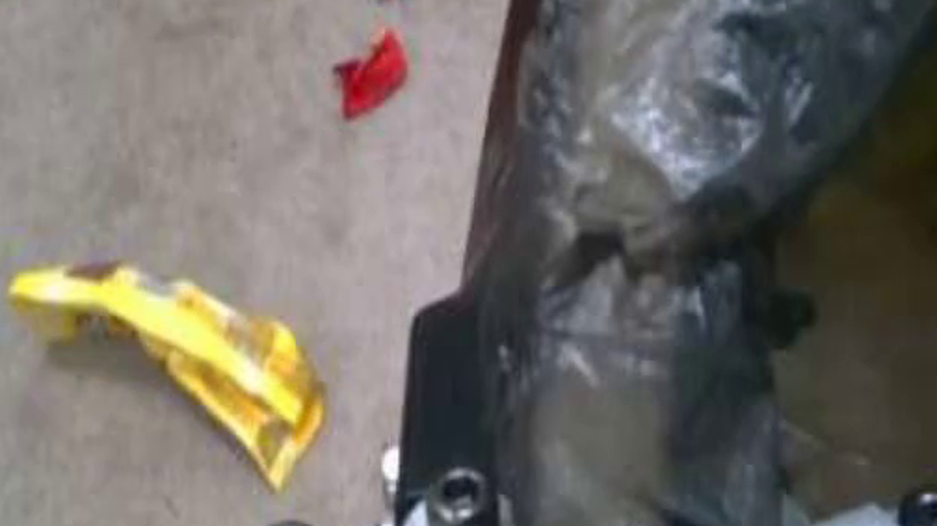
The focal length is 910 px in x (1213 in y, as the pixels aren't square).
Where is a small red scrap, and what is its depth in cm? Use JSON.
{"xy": [372, 77], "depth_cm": 74.7}
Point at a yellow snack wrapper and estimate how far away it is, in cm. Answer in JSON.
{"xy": [242, 365], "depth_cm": 53.0}
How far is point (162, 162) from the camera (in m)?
0.670
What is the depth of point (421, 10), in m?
0.818
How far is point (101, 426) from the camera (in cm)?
51.3
